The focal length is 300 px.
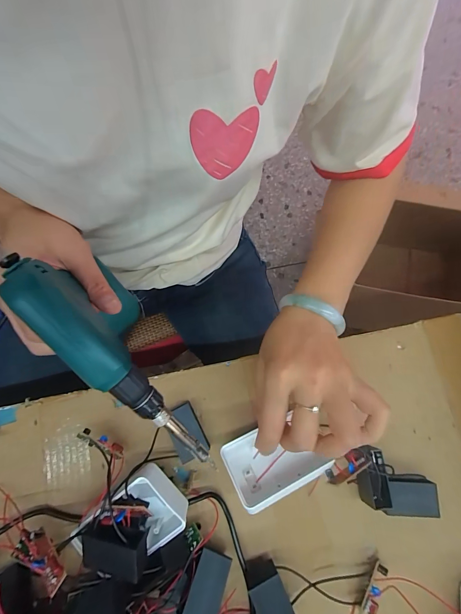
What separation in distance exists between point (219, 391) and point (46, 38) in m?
0.290

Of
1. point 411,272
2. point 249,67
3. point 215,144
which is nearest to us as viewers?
point 249,67

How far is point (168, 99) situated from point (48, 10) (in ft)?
0.222

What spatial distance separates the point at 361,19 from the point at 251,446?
1.105 feet

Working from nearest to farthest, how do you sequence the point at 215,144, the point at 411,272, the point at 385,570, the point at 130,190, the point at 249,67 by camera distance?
the point at 249,67, the point at 215,144, the point at 130,190, the point at 385,570, the point at 411,272

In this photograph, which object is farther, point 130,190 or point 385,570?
point 385,570

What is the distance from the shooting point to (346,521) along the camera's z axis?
290mm

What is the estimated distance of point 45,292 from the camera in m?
0.176

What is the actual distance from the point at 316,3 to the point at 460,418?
1.223 feet

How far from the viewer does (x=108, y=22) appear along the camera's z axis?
0.521 ft

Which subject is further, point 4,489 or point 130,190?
point 4,489

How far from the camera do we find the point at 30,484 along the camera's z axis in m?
0.288

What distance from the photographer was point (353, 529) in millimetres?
289

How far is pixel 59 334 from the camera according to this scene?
17.0cm

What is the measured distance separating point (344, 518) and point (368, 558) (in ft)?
0.128

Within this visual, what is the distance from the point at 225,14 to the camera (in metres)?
0.160

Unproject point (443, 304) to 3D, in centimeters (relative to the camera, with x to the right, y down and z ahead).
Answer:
(67.0, -0.7, 96.8)

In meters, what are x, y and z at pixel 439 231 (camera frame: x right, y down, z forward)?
(0.736, -0.266, 1.082)

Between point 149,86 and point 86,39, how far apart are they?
1.44 inches

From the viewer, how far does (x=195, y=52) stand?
0.172 meters

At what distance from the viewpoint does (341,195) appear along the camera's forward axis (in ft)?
1.066

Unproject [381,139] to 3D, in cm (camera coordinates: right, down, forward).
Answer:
(13.6, -15.1, 27.5)

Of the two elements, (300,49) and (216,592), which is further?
(216,592)
